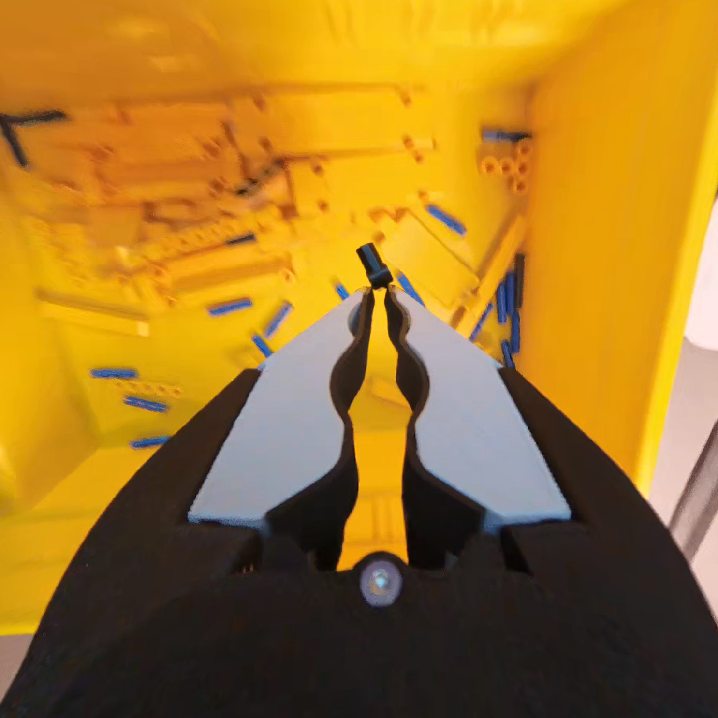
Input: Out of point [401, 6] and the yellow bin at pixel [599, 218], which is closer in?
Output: point [401, 6]
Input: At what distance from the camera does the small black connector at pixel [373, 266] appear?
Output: 5 inches
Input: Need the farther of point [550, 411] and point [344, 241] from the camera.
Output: point [344, 241]
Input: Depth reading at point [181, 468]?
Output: 3 inches
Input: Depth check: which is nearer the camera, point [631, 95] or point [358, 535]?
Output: point [631, 95]
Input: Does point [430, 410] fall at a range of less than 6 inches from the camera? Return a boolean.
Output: true
